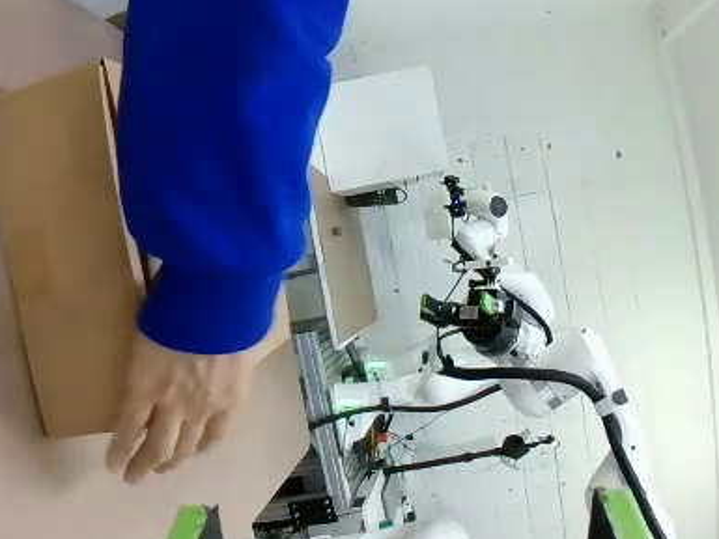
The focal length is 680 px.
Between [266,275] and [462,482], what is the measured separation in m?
3.07

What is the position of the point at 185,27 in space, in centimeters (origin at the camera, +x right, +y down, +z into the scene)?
(-9.1, -12.9, 33.6)

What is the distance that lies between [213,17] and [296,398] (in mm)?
856

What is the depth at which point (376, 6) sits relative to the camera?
111.46 inches

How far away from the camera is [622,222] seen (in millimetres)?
3225

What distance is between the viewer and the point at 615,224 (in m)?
3.23

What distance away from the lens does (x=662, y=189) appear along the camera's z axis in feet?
10.42

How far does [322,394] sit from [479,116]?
1.86 m

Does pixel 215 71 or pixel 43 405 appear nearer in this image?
pixel 215 71

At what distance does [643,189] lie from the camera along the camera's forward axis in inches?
125.76

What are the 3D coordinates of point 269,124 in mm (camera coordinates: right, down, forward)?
(-47, -77, 353)

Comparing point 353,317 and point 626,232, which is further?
point 626,232

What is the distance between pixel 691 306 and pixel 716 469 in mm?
918

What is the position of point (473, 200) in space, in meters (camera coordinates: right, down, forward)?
(0.181, -0.110, 1.066)

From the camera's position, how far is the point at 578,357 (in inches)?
41.54

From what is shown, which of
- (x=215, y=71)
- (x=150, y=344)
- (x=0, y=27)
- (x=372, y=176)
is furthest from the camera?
(x=372, y=176)

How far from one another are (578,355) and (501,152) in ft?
7.79

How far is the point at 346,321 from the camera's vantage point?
7.545 ft

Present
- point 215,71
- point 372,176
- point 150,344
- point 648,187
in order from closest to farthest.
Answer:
point 215,71
point 150,344
point 372,176
point 648,187

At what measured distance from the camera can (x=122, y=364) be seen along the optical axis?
426mm

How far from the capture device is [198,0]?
1.092ft

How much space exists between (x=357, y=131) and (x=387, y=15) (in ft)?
3.07

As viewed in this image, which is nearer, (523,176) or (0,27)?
(0,27)
